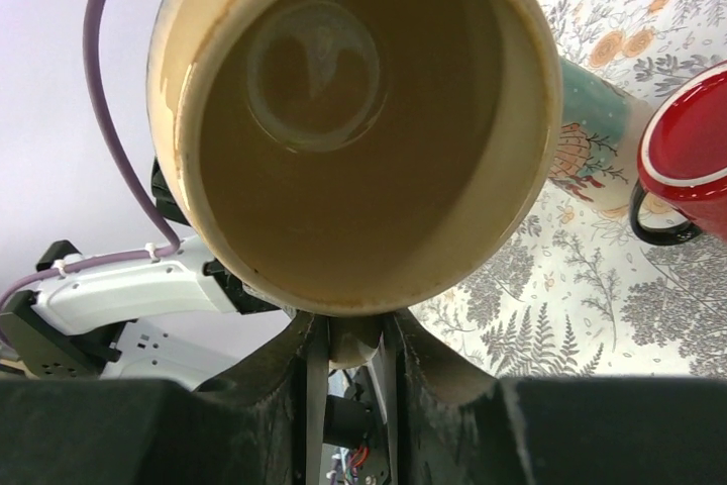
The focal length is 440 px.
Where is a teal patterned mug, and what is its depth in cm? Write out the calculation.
Position in the image: (605, 115)
Opposite edges: (579, 199), (607, 83)
Size in the image = √((607 - 579)² + (199 - 83)²) = 119 px
True size ≈ 9.0 cm
Distance from the camera = focal length × true size / size in the image = 440 × 9.0 / 119 = 33.3 cm
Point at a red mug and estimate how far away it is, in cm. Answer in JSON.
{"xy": [709, 157], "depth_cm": 21.5}
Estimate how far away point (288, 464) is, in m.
0.07
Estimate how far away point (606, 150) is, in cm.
32.0
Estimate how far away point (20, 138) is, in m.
0.66
